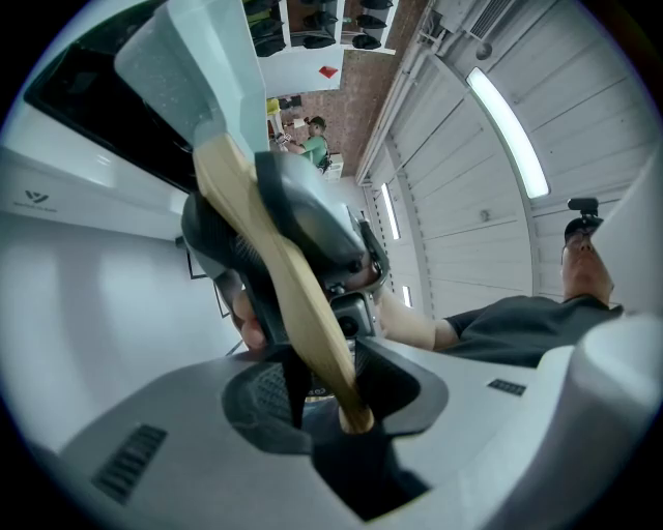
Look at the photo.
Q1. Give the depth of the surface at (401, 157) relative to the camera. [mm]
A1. 2429

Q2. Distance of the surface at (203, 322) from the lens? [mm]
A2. 166

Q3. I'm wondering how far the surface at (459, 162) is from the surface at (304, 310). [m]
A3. 2.348

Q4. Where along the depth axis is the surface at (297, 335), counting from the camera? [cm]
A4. 6.7

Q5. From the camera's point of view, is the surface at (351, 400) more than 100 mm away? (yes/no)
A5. No

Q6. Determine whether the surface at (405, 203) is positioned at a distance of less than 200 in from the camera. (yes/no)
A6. Yes

